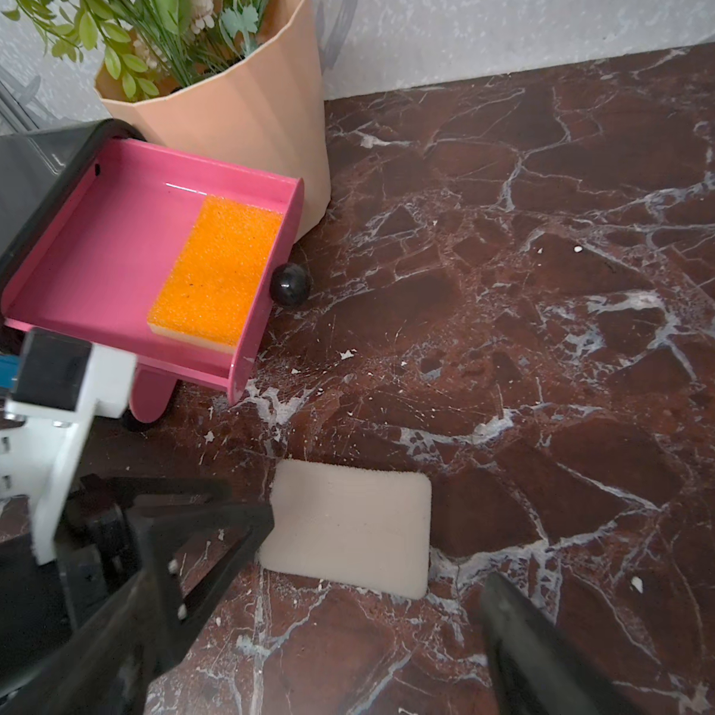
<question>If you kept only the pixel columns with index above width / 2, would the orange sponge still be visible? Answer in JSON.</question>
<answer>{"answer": "no"}</answer>
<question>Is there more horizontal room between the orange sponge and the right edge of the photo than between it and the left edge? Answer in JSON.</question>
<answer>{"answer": "yes"}</answer>
